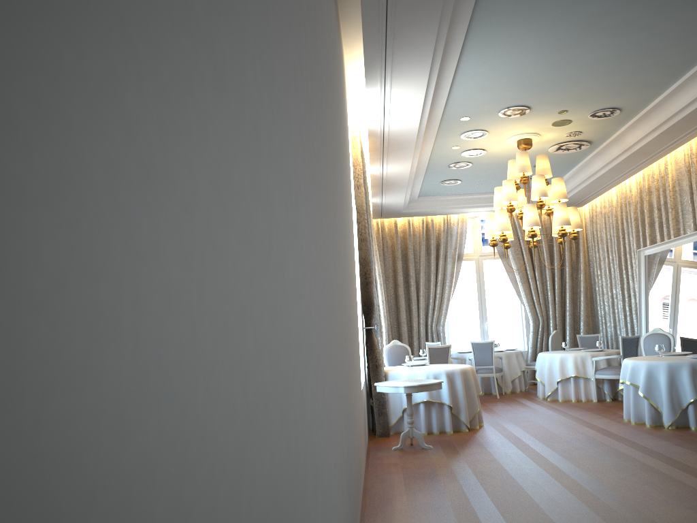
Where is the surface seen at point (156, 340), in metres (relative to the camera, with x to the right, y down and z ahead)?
(-0.18, 0.08, 0.58)

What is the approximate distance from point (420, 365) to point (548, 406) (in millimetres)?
2663

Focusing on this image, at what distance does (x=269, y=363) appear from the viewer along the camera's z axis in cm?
117

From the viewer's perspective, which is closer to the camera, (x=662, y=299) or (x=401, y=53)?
(x=401, y=53)

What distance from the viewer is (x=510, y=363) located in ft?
40.9

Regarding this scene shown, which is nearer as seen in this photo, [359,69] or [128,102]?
[128,102]

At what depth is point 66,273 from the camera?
418mm

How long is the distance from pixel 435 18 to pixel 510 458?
14.4 ft

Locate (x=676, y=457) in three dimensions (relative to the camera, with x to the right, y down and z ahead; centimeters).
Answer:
(326, 194, 598)

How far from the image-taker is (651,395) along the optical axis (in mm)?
7767

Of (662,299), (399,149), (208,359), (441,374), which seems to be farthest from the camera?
(662,299)

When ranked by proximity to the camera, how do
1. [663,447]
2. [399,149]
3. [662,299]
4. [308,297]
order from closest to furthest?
[308,297] < [663,447] < [399,149] < [662,299]

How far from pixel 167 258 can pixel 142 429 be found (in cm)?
18

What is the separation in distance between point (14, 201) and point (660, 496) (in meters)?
5.39

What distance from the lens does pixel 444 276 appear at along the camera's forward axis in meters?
14.5

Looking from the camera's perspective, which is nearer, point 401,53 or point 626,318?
point 401,53

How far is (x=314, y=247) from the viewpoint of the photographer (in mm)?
2156

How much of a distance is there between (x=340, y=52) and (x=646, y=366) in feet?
18.4

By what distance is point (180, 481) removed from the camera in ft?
2.06

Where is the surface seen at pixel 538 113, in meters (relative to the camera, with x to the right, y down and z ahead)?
(2.67, -2.09, 8.51)

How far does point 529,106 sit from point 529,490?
17.1 feet

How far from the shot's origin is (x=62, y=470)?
399 millimetres

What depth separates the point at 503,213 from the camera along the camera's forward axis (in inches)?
357
